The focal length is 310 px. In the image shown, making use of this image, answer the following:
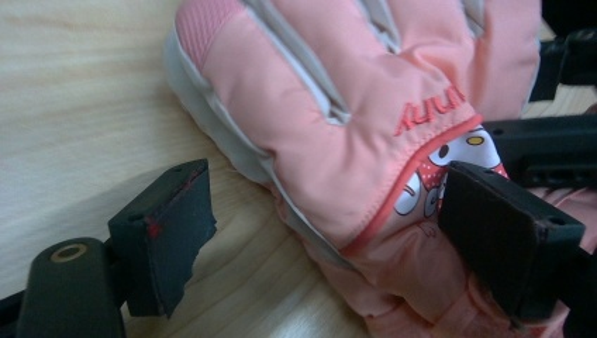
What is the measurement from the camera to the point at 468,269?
81mm

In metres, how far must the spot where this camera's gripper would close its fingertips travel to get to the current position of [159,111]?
0.068

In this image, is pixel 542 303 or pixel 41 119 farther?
pixel 41 119

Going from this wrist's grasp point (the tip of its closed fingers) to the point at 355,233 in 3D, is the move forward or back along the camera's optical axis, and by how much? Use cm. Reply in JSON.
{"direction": "back", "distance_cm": 2.5}

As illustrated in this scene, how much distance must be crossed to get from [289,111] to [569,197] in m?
0.081

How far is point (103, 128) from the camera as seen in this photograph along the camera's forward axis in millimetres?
104

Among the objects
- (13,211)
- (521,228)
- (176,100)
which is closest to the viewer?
(521,228)

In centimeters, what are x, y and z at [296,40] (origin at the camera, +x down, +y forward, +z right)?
(-3.8, 9.0, -0.1)

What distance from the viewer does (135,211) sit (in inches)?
2.51

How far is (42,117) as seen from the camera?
0.097 m

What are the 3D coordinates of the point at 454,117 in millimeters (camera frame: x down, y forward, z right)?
(-14, 82, 42)

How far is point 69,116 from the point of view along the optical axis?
0.330 feet

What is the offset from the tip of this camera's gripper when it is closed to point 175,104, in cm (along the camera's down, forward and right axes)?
(-3.2, 0.4, -5.7)

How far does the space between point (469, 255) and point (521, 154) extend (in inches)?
1.25

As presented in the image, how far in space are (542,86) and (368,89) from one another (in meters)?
0.085

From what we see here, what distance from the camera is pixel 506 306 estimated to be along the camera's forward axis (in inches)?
2.62

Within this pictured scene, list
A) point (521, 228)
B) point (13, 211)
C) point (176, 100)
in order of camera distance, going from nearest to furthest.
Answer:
point (521, 228)
point (13, 211)
point (176, 100)

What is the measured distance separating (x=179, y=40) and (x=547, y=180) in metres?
0.113

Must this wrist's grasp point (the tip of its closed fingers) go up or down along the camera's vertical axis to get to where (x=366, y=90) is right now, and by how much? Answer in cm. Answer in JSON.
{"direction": "up", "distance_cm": 3.0}

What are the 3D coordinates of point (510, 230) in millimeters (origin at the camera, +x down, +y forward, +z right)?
(13, 64, 45)

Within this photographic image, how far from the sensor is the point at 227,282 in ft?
0.337

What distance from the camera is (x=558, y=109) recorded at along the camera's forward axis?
0.253m

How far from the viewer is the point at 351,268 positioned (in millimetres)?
103

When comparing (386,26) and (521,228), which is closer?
(521,228)

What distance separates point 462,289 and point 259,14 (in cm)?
9.5

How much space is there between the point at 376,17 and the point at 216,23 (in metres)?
0.049
